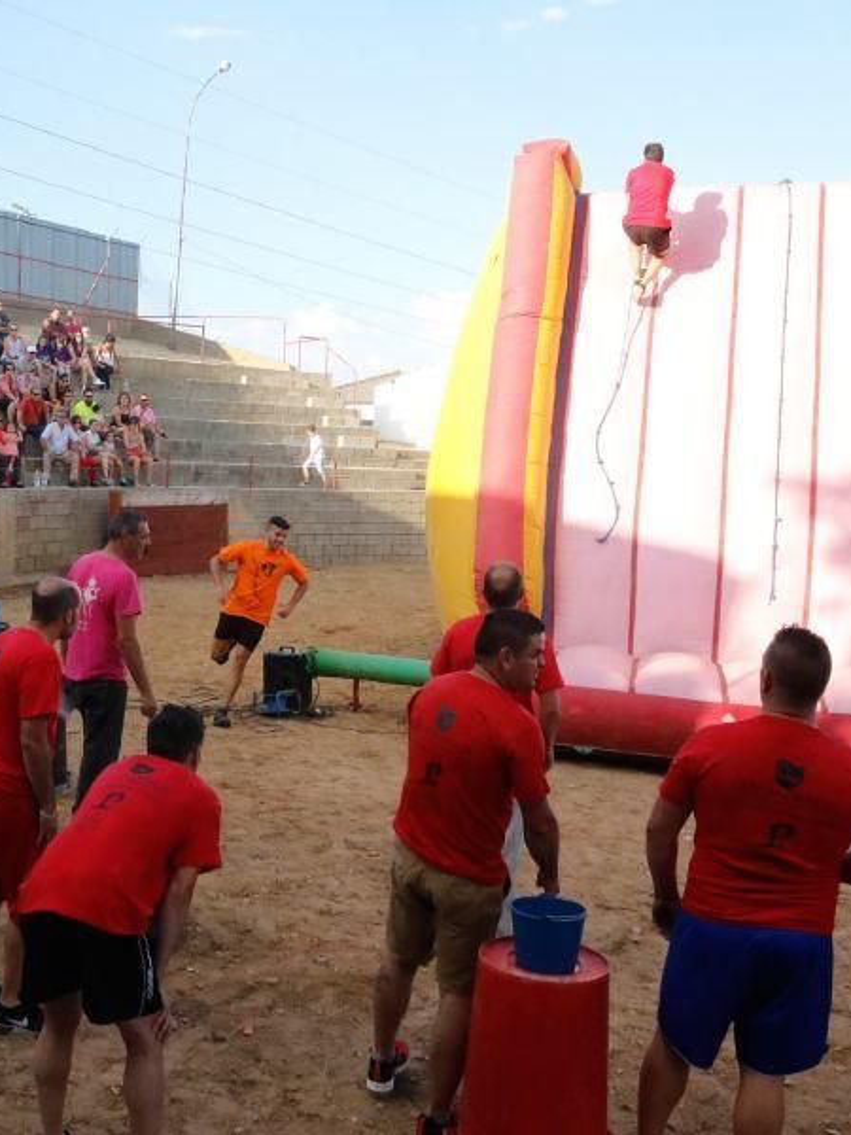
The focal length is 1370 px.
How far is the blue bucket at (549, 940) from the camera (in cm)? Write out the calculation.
Edges: (547, 893), (547, 976)
True span ≈ 22.5 cm
Apparent span = 976 − 893 = 83 px
Distance = focal length × true span ÷ apparent span = 1370 × 22.5 ÷ 83 = 371.4 cm
